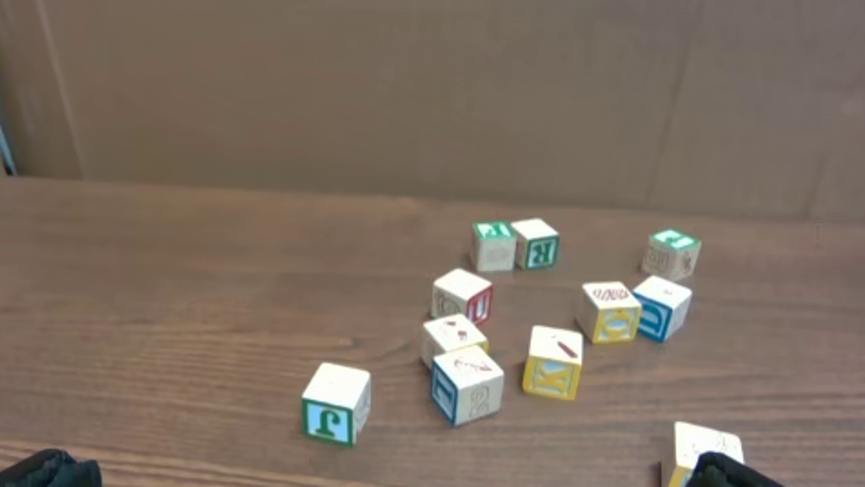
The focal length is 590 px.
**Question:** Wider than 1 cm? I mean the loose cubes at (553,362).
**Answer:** Yep.

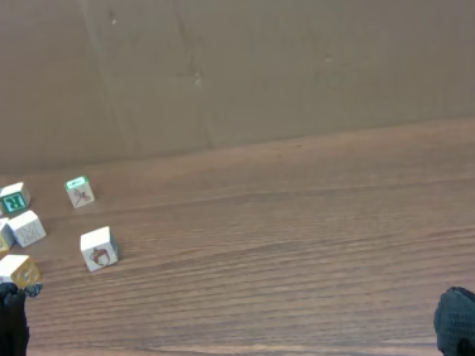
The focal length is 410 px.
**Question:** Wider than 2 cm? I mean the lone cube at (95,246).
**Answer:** Yep.

